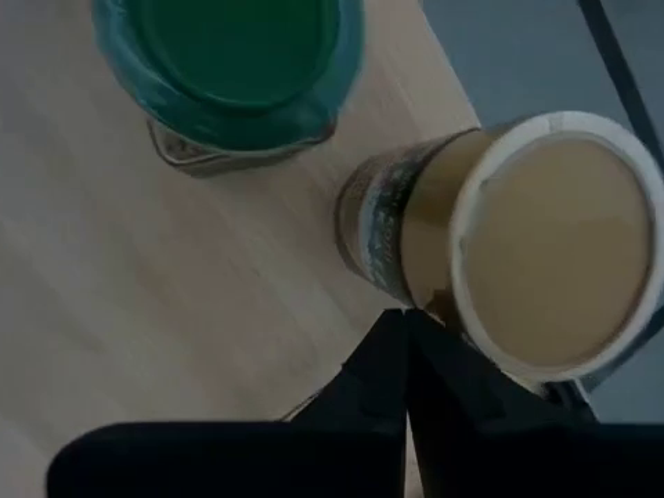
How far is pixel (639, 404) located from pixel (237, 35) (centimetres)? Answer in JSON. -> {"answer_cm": 183.9}
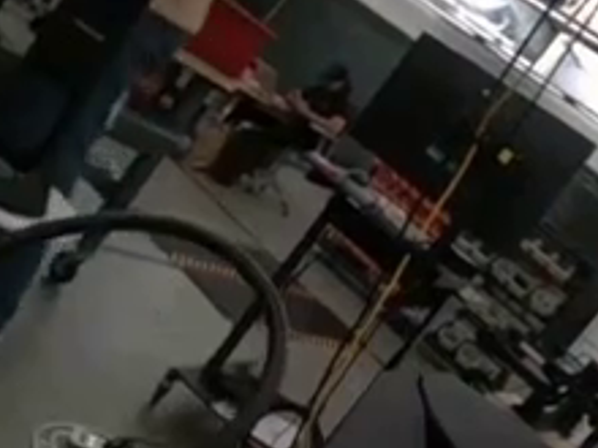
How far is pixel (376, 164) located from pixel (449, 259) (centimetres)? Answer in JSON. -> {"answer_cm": 43.9}
